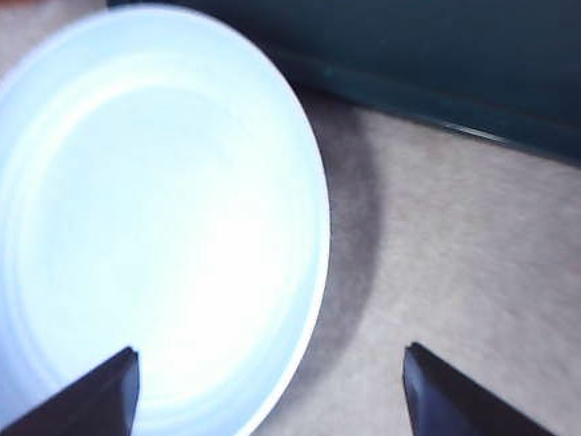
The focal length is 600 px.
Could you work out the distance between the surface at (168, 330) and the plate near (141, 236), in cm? 4.5 centimetres
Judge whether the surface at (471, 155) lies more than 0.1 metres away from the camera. yes
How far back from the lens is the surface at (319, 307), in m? 0.212 metres
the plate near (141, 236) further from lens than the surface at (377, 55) yes
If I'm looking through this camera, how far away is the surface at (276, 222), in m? 0.245 metres
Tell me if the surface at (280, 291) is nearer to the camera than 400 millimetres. yes
